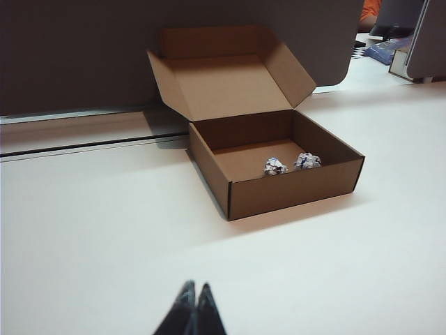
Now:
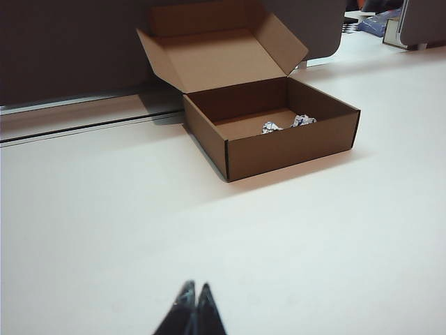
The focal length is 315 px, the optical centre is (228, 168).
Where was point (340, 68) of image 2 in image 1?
[345, 97]
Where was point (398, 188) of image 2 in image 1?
[398, 241]
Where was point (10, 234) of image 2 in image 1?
[6, 265]
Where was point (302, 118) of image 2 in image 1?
[306, 157]
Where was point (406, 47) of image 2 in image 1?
[412, 80]
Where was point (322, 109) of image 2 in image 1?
[326, 147]
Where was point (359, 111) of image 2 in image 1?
[363, 157]
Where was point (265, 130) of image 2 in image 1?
[268, 166]
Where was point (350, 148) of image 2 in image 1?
[352, 191]
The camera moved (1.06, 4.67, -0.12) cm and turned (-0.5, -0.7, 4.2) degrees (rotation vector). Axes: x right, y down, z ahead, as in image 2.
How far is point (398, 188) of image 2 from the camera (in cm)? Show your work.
Same point in image 1: (398, 241)
Lens distortion: small
With the camera's turn undone = (398, 241) rotated by (0.5, 0.7, -4.2) degrees = (408, 226)
Parallax in y = 226 - 188 = 38 px
Pixels from centre = 226 - 168 = 58 px
Depth = (focal length * move down - pixels from centre * move ahead) / parallax = (315 * 4.67 - 58 * (-0.12)) / 38 = (1471.05 - (-6.96)) / 38 = 1478.01 / 38 = 38.9 cm
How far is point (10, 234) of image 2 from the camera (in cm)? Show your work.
Same point in image 1: (6, 265)
Lens distortion: small
With the camera's turn undone = (6, 265) rotated by (0.5, 0.7, -4.2) degrees = (20, 277)
Parallax in y = 277 - 234 = 43 px
Pixels from centre = 277 - 168 = 109 px
Depth = (focal length * move down - pixels from centre * move ahead) / parallax = (315 * 4.67 - 109 * (-0.12)) / 43 = (1471.05 - (-13.08)) / 43 = 1484.13 / 43 = 34.5 cm
